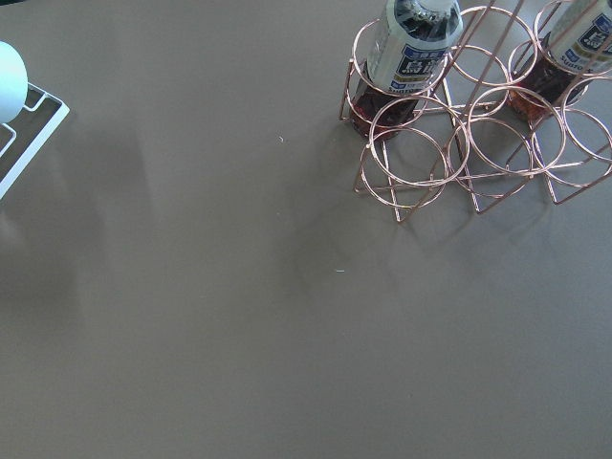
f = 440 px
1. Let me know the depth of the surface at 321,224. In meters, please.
0.479 m from the camera.
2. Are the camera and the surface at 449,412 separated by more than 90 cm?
no
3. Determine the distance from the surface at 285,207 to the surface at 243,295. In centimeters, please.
About 10.5 cm apart.
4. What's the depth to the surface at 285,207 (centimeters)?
The depth is 48.3 cm.
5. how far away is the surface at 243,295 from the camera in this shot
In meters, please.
The camera is 0.456 m from the surface at 243,295.
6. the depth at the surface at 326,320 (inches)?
17.8 in or so.
